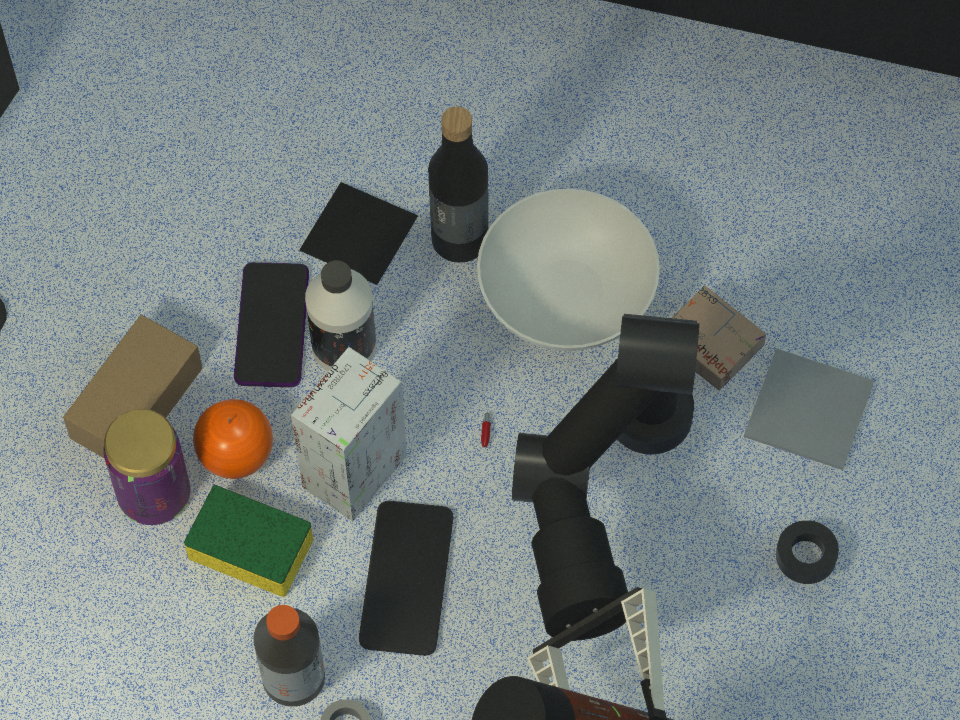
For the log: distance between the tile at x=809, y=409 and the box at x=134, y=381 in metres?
0.7

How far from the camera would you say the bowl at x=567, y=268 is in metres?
2.8

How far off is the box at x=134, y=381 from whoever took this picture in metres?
2.7

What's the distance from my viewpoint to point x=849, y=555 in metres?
2.7

